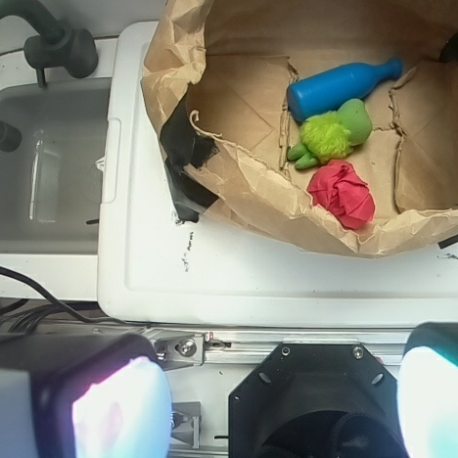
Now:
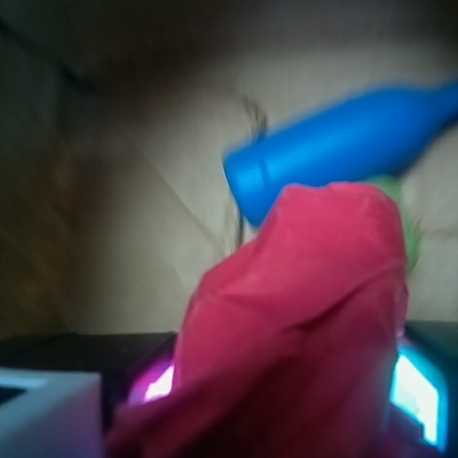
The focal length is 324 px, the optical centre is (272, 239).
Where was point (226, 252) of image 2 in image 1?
[283, 135]
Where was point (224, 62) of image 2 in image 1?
[277, 48]
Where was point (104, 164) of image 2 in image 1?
[210, 94]
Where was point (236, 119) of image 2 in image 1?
[284, 75]
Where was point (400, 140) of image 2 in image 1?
[362, 83]
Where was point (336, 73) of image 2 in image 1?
[331, 58]
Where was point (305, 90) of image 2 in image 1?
[317, 64]
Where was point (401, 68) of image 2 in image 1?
[360, 57]
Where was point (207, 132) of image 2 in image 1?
[269, 81]
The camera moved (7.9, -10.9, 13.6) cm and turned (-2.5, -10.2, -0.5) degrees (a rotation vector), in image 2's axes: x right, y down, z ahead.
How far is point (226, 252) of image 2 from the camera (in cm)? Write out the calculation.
Same point in image 1: (283, 135)
Lens distortion: small
With the camera's turn undone = (283, 135) rotated by (2.5, 10.2, 0.5) degrees = (343, 117)
Shift in y = 117 − 252 = -135 px
Pixels from centre = 117 − 239 = -122 px
Depth = (focal length × move down − pixels from centre × move ahead) / shift = (324 × (-10.9) − (-122) × 13.6) / (-135) = (-3531.6 − (-1659.2)) / (-135) = -1872.4 / (-135) = 13.9 cm
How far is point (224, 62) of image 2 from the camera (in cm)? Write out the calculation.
Same point in image 1: (277, 48)
Lens distortion: too large to triangulate
Depth by eye ≈ 14.3 cm
